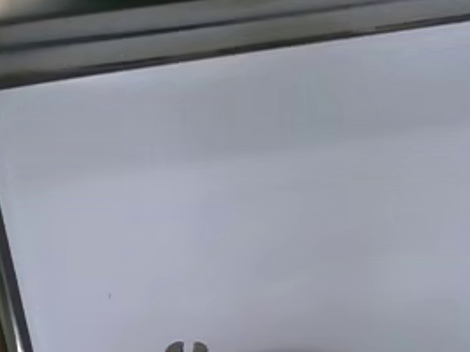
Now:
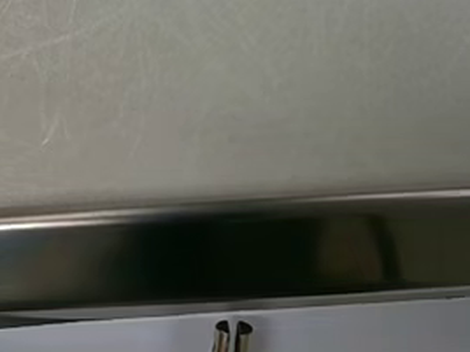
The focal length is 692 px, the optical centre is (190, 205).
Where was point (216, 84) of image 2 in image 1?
out of view
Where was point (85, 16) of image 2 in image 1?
out of view
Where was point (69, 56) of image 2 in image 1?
out of view
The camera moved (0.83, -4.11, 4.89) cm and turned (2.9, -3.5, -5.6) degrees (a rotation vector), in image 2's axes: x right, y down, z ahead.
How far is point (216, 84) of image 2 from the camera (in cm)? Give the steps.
In image 1: out of view, so can't triangulate
Depth: about 10.4 cm
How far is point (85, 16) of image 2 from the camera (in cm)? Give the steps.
In image 1: out of view, so can't triangulate
Depth: about 10.1 cm
